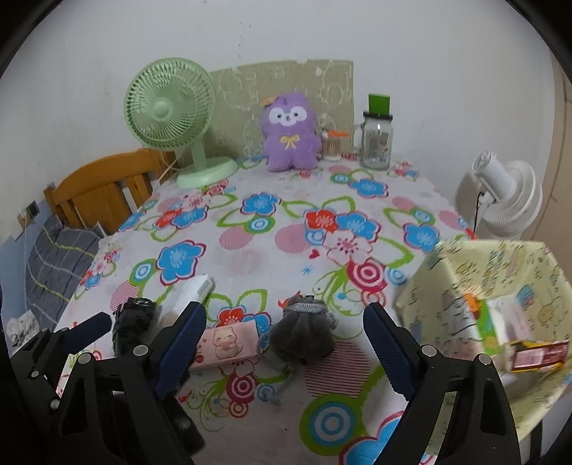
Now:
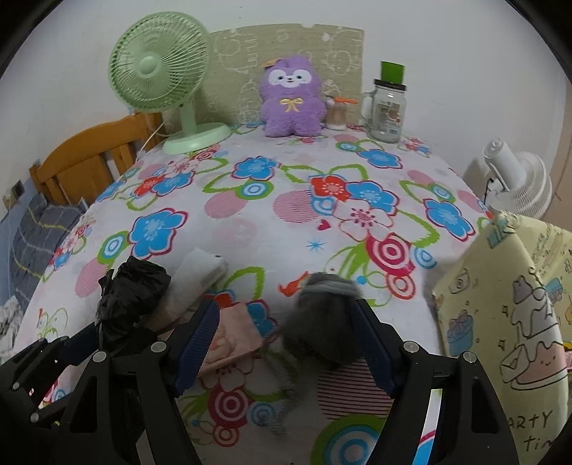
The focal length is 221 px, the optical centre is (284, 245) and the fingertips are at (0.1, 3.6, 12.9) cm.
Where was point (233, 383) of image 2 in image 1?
[245, 371]
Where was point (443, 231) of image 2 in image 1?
[417, 252]
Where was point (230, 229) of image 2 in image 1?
[240, 259]
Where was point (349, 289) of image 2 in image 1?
[316, 308]
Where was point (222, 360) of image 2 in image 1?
[230, 358]
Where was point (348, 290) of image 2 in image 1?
[315, 308]
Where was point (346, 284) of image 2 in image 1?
[315, 304]
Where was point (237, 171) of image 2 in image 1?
[245, 207]
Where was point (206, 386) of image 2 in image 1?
[224, 373]
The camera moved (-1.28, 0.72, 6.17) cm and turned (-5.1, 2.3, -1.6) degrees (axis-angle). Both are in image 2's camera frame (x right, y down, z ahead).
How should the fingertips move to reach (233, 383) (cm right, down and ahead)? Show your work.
In image 1: (245, 371)
Lens distortion: noticeable, but triangulation still works here
Corrected for the turn = (245, 371) rotated by (5.1, -2.3, 1.6) degrees = (235, 346)
Disparity in y = 346 - 383 = -37 px
Pixels from centre = 346 - 245 = 101 px
Depth = (focal length * move down - pixels from centre * move ahead) / disparity = (221 * 0.72 - 101 * 6.17) / (-37) = (159.12 - 623.17) / (-37) = -464.05 / (-37) = 12.5 cm
Right of the camera ~ -3.4 cm
Down from the camera ~ 9.4 cm
From the fingertips = (right, down, depth) - fingertips = (-3.4, 9.4, 12.5) - (0.1, 3.6, 12.9) = (-3.5, 5.8, -0.4) cm
If I closed now, would that point be between the fingertips? no
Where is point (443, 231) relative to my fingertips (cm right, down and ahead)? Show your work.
In image 1: (417, 252)
Lens distortion: too large to triangulate
Depth by eye ~ 20.8 cm
Right of the camera ~ 18.5 cm
Down from the camera ~ -1.6 cm
From the fingertips = (right, down, depth) - fingertips = (18.5, -1.6, 20.8) - (0.1, 3.6, 12.9) = (18.4, -5.2, 7.9) cm
If I closed now, would that point be between the fingertips? no
